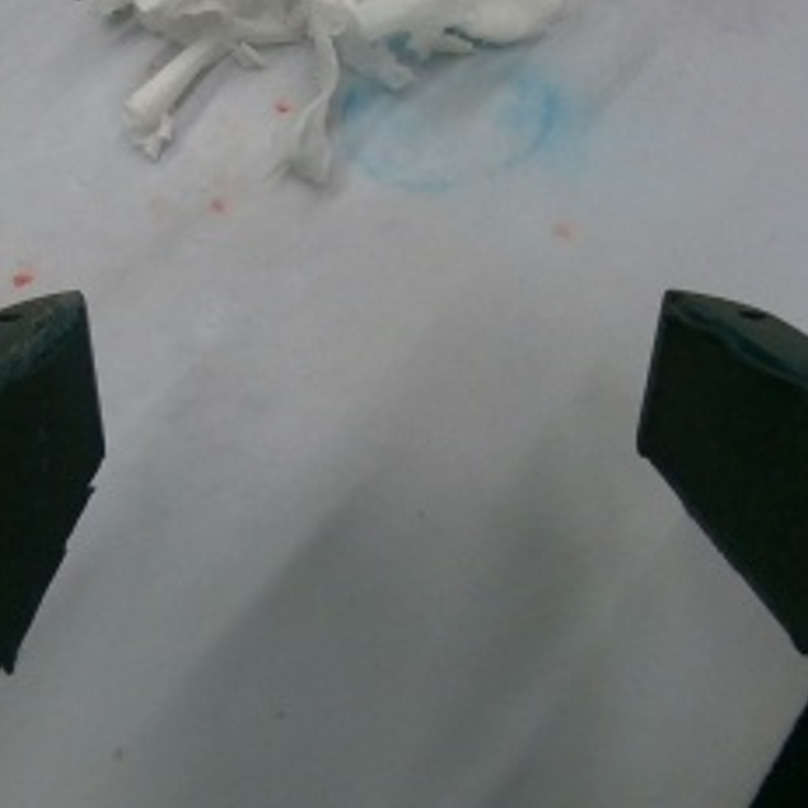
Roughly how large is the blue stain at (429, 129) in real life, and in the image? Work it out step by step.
Real size ≈ 4.7 cm
Edge pixels: (344, 146), (571, 102)
Apparent size = √((571 − 344)² + (146 − 102)²) = 231 px
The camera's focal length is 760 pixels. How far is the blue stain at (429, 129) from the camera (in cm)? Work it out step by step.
Distance = focal length × real size ÷ apparent size = 760 × 4.7 ÷ 231 = 15.5 cm
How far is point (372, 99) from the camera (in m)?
0.17
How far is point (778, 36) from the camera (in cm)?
15.1
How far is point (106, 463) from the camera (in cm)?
13.8
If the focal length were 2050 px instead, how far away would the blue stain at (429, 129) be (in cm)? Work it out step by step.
Distance = focal length × real size ÷ apparent size = 2050 × 4.7 ÷ 231 = 41.7 cm
